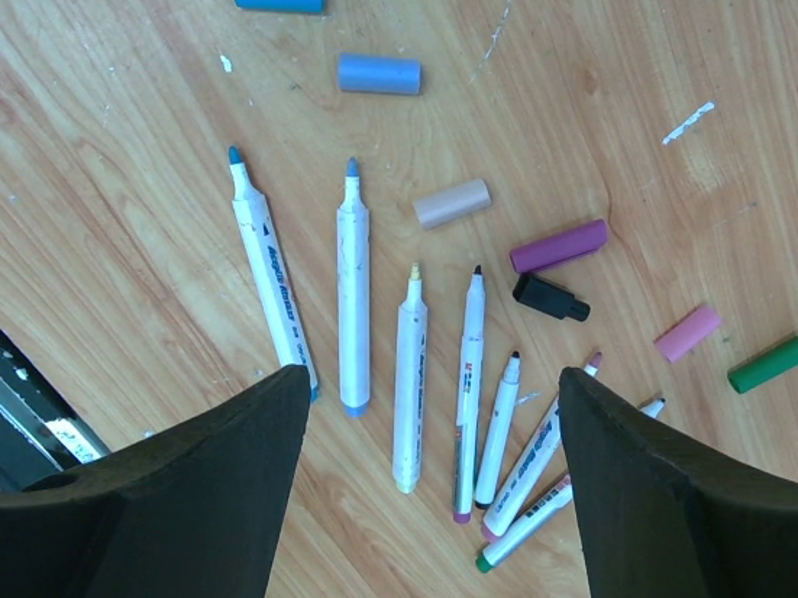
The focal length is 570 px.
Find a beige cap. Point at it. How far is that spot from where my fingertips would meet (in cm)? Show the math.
Where the fingertips would meet: at (431, 383), depth: about 14.9 cm
Beige cap: at (454, 203), depth: about 22.7 cm
Ahead = object depth - fingertip depth = 22.7 - 14.9 = 7.8 cm
Right of the fingertips: about 0.5 cm
Down from the fingertips: about -6.2 cm
Distance = sqrt(ahead^2 + right^2 + down^2) = sqrt(7.8^2 + 0.5^2 + (-6.2)^2) = 10.0 cm
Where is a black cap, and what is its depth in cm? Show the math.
Position in the image: (552, 299)
Edges: (515, 284), (588, 314)
Span in pixels = sqrt((588 - 515)^2 + (314 - 284)^2) = 79 px
Physical span: about 3.5 cm
Depth = focal length * physical span / span in pixels = 570 * 3.5 / 79 = 25.3 cm
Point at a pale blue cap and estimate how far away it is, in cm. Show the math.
Position in the image: (380, 76)
Edges: (336, 71), (421, 77)
Span in pixels = sqrt((421 - 336)^2 + (77 - 71)^2) = 85 px
Physical span: about 3.1 cm
Depth = focal length * physical span / span in pixels = 570 * 3.1 / 85 = 20.8 cm
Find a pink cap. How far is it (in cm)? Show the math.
Position in the image: (688, 335)
Edges: (661, 354), (714, 312)
Span in pixels = sqrt((714 - 661)^2 + (354 - 312)^2) = 68 px
Physical span: about 3.1 cm
Depth = focal length * physical span / span in pixels = 570 * 3.1 / 68 = 26.0 cm
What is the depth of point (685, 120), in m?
0.238
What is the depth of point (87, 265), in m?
0.226
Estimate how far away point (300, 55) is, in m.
0.211
